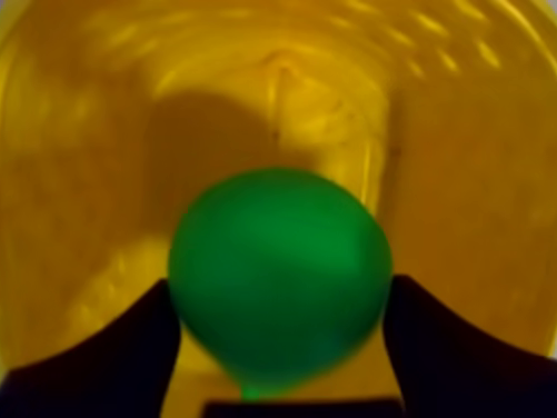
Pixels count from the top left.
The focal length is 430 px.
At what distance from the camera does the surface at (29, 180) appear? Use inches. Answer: 4.9 inches
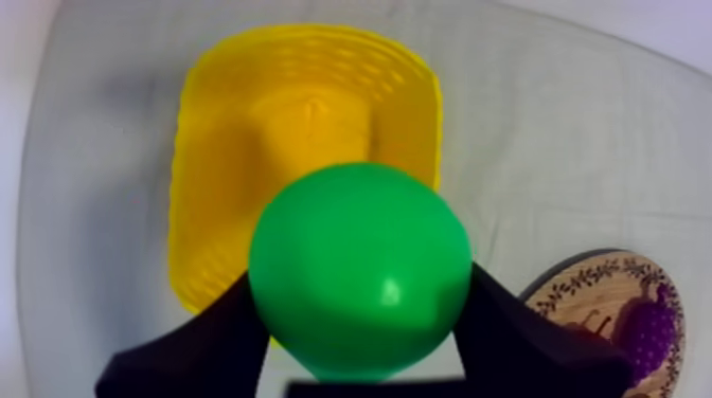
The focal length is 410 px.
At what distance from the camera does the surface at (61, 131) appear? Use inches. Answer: 14.6 inches
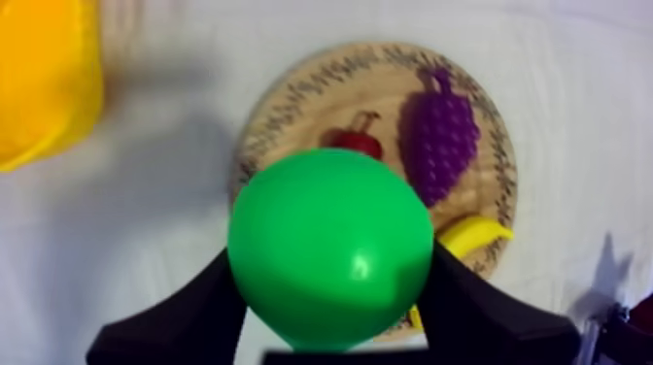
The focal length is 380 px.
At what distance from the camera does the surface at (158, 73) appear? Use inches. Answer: 13.7 inches
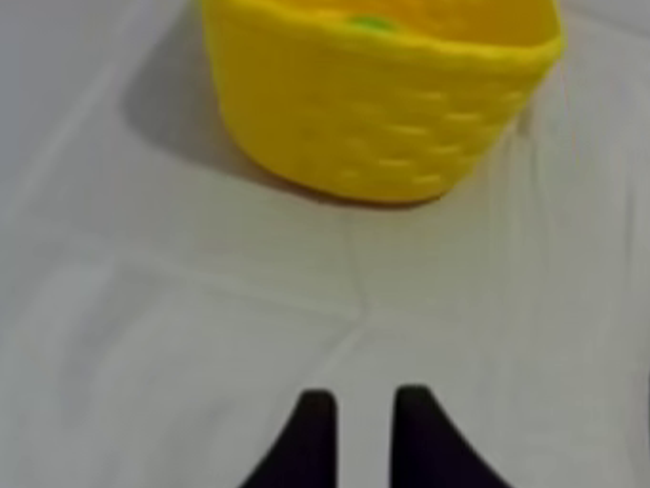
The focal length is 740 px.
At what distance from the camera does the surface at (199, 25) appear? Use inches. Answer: 21.2 inches
